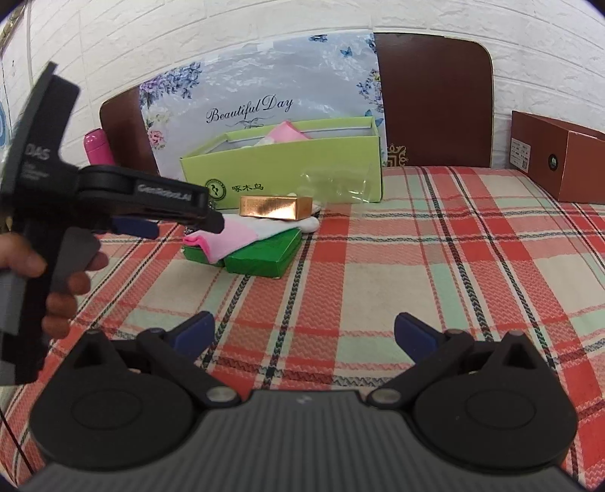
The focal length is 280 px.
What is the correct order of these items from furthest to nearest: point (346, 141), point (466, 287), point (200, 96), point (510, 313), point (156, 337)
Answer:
point (200, 96) → point (346, 141) → point (466, 287) → point (510, 313) → point (156, 337)

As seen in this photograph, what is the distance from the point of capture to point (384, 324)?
0.20 metres

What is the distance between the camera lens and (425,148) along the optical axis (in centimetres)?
44.7

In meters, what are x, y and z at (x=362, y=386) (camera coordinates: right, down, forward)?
(0.037, 0.089, 0.158)

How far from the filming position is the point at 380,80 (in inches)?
15.78

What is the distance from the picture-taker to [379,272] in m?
0.25

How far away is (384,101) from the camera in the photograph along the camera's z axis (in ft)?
1.38

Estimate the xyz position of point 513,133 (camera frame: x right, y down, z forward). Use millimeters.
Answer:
(395, -209, 387)

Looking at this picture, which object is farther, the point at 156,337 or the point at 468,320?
the point at 468,320

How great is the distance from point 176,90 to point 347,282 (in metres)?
0.50

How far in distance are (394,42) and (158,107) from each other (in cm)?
47.3

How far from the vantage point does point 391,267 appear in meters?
0.25

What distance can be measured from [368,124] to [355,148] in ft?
0.52

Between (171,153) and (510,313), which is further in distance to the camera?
(171,153)

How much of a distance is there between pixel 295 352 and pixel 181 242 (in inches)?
9.15

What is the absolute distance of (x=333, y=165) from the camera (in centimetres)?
33.4

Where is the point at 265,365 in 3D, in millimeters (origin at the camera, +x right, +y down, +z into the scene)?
(-26, 84, 180)

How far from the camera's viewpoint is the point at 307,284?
24.7 cm

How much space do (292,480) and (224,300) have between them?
0.22 m

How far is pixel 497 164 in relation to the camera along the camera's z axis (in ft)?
1.46

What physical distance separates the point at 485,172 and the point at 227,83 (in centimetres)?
48.1

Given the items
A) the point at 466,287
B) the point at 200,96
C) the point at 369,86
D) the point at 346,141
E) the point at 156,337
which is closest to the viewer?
the point at 156,337

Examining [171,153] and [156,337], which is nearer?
[156,337]
